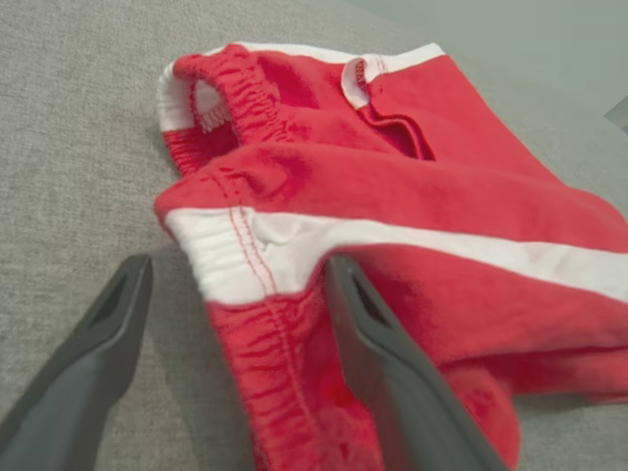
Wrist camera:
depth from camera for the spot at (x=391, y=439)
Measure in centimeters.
7.2 centimeters.
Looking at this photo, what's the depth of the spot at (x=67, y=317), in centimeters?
9.6 centimeters.
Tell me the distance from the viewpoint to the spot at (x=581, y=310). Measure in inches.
4.9 inches.
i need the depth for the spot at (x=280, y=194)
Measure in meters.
0.111 meters.
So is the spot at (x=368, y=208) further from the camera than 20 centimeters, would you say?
No.
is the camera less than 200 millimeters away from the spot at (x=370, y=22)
No.
